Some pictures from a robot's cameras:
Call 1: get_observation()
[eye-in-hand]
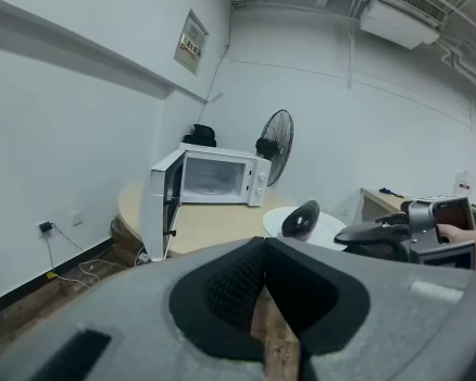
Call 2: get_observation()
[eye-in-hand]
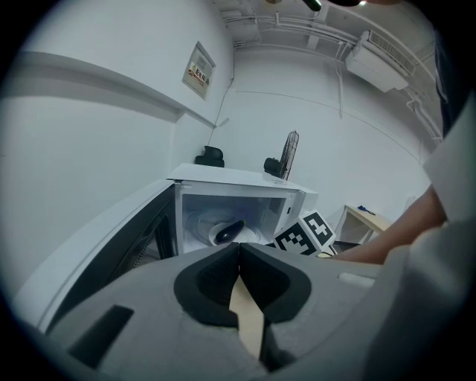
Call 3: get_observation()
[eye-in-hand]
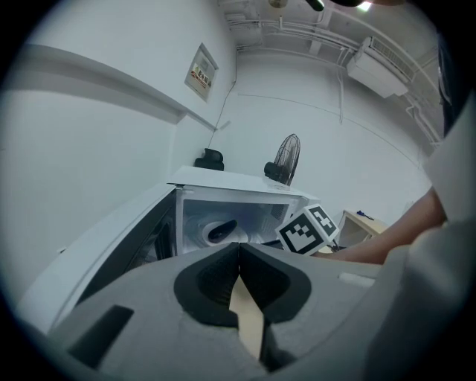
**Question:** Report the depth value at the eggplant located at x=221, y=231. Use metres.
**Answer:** 0.35 meters

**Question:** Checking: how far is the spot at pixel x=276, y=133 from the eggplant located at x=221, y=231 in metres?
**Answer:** 1.55 meters

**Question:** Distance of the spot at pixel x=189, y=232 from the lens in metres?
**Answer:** 0.35 meters

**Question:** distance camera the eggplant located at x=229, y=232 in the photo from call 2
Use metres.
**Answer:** 0.32 meters

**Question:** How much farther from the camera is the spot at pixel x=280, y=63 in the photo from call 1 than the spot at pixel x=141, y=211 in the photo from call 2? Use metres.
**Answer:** 1.59 meters

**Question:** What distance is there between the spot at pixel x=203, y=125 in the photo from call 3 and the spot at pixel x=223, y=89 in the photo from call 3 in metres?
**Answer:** 0.66 meters

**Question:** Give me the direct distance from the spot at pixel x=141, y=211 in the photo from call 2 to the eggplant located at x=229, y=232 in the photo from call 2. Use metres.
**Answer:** 0.27 meters

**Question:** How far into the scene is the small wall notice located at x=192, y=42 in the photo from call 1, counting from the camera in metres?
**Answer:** 1.27 meters

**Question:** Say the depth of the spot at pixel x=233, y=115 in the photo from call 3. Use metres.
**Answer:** 1.53 meters

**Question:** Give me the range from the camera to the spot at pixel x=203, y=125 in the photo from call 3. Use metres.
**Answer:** 1.27 meters

